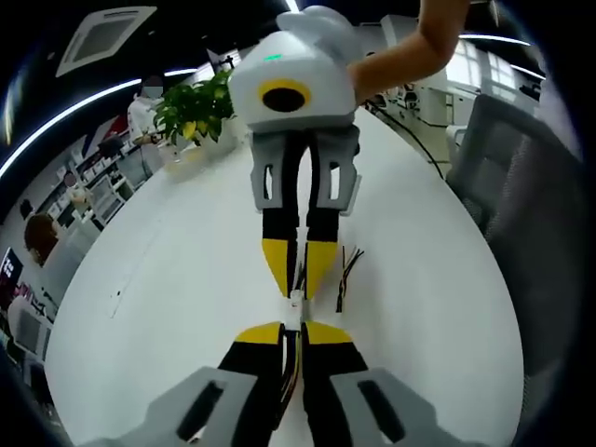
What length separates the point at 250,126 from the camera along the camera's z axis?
12.2 cm

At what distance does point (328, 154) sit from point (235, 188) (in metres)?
0.31

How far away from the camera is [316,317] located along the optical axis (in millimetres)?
167

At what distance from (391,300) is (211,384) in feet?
0.53

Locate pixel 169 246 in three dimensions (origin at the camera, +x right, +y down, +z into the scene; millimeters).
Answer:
(-235, 29, 311)

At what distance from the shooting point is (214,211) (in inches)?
13.74

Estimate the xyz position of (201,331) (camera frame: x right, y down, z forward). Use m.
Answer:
(-0.104, 0.110, 0.178)

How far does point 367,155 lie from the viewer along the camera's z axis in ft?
1.20

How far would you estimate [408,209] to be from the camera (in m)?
0.23

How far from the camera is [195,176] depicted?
0.56m

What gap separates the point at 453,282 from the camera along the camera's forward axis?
146mm

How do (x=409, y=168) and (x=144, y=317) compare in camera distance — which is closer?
(x=144, y=317)

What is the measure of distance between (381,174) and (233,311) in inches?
11.94

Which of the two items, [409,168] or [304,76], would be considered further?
[409,168]

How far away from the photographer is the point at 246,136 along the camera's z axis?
0.61 m

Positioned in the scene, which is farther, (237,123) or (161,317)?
(237,123)

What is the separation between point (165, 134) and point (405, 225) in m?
0.76

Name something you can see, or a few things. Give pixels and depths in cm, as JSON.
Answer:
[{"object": "potted plant", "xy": [195, 106], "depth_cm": 46.8}, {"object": "large white table", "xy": [169, 279], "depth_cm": 24.8}]
